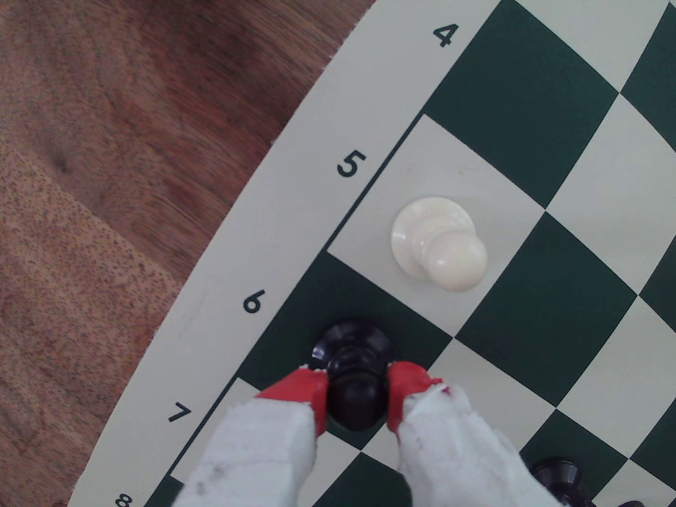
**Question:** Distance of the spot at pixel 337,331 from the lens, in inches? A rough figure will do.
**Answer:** Approx. 5 in.

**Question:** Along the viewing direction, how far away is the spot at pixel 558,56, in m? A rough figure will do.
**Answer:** Approx. 0.12 m.

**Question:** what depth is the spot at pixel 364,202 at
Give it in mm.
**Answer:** Approx. 127 mm.

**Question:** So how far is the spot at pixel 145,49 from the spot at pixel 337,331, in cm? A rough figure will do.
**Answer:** Approx. 8 cm.

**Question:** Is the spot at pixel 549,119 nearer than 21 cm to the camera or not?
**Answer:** Yes.

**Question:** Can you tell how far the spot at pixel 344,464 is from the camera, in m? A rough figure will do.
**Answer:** Approx. 0.14 m.

